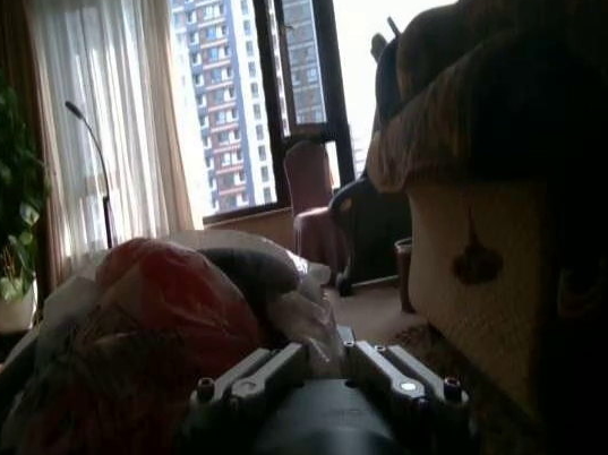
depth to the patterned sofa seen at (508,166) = 0.7 metres
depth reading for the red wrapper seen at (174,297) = 0.2 metres
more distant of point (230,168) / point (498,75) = point (230,168)
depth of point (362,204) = 2.4 metres
